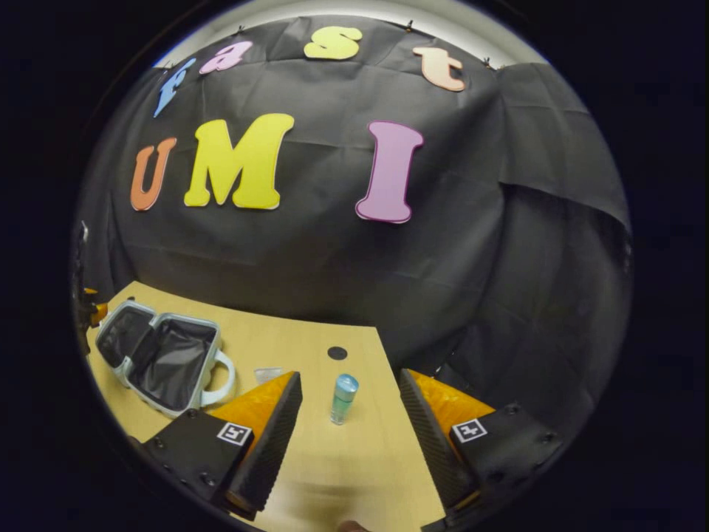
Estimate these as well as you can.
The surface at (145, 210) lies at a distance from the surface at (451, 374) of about 55.6 inches.
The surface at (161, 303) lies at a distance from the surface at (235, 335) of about 12.9 inches.
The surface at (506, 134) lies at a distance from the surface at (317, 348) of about 42.1 inches.
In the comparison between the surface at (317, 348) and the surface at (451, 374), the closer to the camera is the surface at (317, 348).
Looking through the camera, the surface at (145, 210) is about 22.0 inches away.
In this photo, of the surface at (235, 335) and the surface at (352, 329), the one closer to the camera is the surface at (235, 335).
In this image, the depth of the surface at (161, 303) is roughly 24.2 inches.
